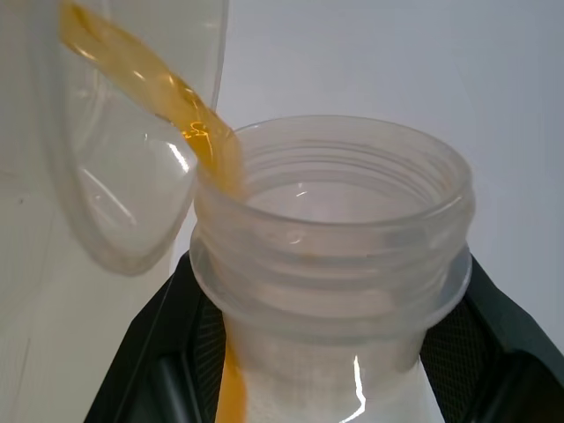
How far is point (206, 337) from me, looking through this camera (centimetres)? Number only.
6.6
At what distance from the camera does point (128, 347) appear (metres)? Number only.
0.063
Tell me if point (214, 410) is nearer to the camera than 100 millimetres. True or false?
True.
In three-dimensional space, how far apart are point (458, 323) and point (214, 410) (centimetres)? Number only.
5.3
